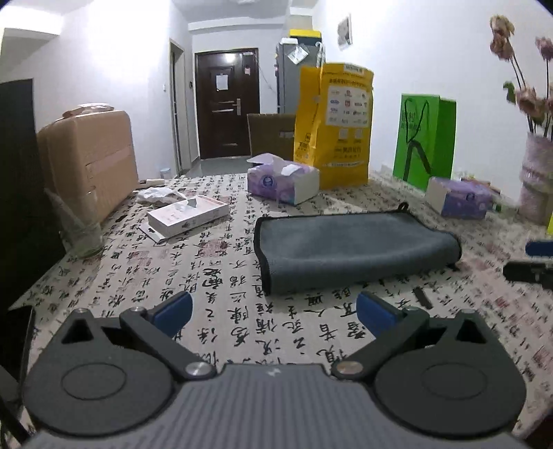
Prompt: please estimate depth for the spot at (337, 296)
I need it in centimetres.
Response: 27.9 cm

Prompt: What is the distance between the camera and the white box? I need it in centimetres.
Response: 43.3 cm

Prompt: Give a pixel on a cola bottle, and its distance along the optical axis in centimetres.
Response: can't see any cola bottle

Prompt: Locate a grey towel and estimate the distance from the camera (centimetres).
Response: (352, 247), 33.6 cm

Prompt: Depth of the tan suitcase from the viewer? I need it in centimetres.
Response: 38.7 cm

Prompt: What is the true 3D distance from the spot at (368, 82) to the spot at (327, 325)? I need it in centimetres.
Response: 56.2 cm

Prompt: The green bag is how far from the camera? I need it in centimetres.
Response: 59.4 cm

